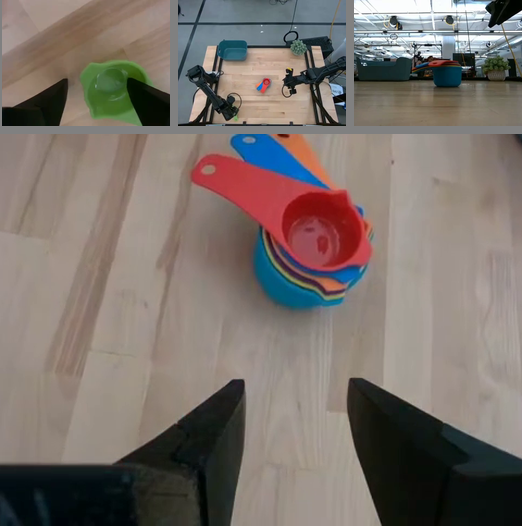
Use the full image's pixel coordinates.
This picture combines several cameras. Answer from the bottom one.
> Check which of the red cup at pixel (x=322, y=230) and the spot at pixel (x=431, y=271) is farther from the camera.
spot at pixel (x=431, y=271)
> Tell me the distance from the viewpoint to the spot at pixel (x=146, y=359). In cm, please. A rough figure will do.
26
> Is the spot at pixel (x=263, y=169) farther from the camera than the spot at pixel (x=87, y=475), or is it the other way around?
spot at pixel (x=263, y=169)
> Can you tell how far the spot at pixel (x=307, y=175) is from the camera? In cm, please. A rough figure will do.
25
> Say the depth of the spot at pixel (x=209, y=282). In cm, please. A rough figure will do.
29
